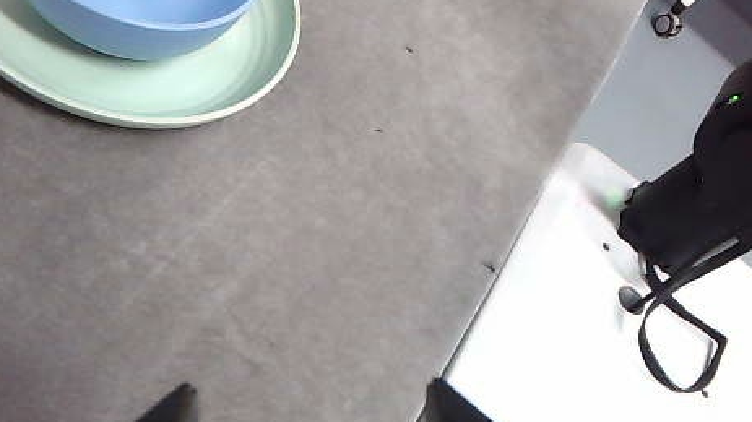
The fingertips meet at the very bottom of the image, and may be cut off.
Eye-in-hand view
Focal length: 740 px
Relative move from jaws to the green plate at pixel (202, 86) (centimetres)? 6.3 left, then 0.1 up, then 30.1 forward
